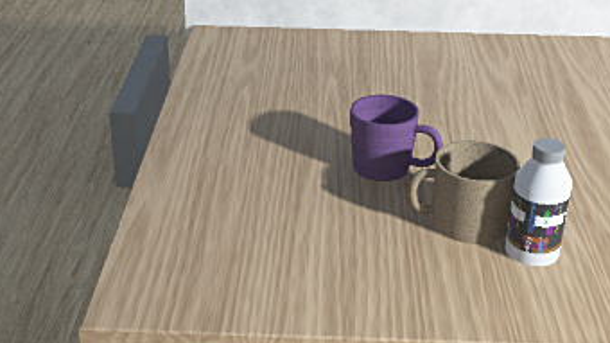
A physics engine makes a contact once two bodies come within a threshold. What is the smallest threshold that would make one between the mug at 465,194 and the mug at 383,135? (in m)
0.04
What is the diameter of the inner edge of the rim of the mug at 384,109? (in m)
0.07
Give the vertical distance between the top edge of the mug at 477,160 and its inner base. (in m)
0.07
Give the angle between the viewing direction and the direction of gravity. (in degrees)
59
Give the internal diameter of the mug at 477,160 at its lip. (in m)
0.08
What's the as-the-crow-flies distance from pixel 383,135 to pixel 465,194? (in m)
0.14
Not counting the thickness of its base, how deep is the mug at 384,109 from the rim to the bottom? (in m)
0.07
